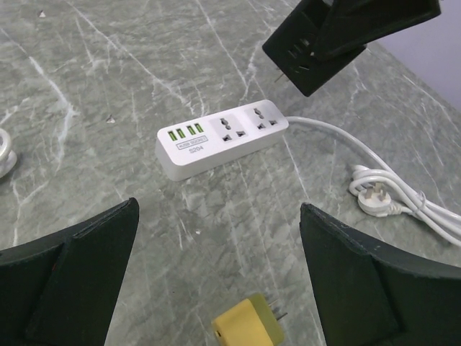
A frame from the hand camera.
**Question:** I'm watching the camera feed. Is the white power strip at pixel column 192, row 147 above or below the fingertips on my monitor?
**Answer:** Above.

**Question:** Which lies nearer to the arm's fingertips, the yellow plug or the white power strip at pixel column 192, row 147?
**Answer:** The yellow plug.

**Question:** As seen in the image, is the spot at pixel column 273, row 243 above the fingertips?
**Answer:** No.

